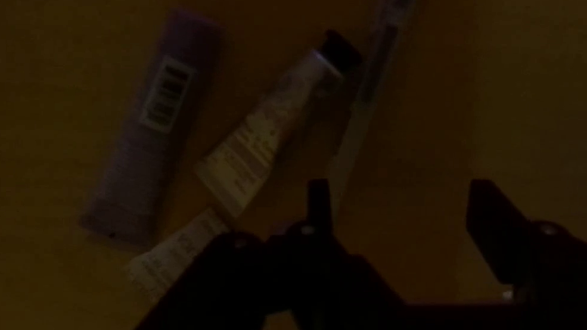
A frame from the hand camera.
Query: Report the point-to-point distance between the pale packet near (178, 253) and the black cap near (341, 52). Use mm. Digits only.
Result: 104
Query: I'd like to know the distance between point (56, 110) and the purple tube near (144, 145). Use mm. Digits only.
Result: 40
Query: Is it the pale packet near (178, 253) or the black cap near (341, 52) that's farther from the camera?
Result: pale packet
